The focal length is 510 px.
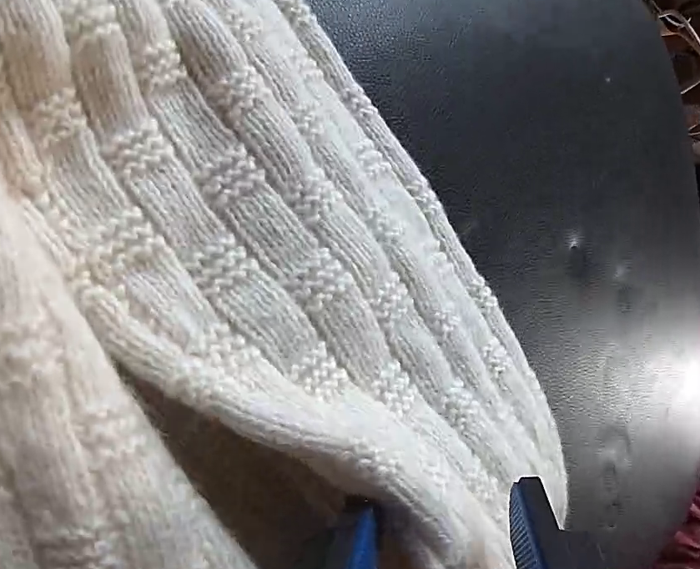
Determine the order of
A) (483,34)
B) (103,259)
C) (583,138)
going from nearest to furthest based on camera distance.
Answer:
(103,259), (483,34), (583,138)

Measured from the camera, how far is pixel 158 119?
11.4 cm

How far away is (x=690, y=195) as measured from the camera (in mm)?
407

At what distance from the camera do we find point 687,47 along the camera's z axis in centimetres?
90.4

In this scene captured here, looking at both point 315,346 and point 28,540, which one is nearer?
point 28,540

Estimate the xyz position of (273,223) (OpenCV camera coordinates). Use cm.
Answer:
(-1.9, -1.5, 12.5)

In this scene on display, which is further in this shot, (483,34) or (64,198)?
(483,34)

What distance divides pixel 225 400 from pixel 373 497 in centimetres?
4.0

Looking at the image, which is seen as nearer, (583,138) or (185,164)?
(185,164)

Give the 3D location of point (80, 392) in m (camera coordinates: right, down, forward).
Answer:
(-0.052, 0.018, 0.087)

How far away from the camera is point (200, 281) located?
0.112 m

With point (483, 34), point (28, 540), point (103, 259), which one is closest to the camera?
point (28, 540)

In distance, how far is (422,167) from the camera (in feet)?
0.668

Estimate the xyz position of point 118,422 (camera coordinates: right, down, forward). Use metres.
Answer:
(-0.047, 0.025, 0.091)

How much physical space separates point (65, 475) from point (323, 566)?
5.1 centimetres

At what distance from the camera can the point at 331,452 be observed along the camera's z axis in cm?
10.6

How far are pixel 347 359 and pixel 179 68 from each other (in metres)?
0.087

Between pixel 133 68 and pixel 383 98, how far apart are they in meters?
0.110

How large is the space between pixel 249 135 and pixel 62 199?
0.048 metres

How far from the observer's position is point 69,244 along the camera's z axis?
0.336 ft

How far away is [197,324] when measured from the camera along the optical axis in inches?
4.26

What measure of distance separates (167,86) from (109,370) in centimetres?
6.8

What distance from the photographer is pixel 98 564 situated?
3.19 inches
